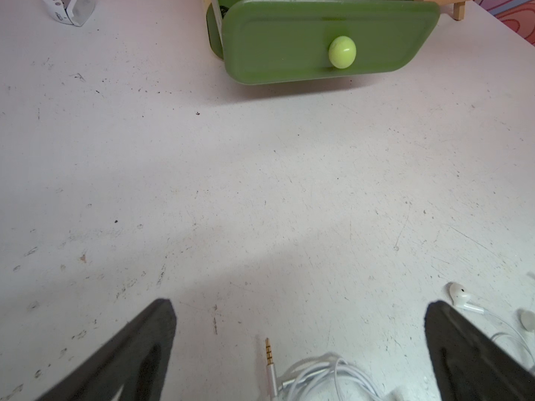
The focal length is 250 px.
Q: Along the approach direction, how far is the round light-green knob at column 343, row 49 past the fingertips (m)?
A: ~0.170 m.
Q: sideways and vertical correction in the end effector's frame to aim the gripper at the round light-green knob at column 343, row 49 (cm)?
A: Right by 3.1 cm, then up by 7.9 cm.
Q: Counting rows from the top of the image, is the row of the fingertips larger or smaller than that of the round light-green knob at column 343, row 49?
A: Larger.
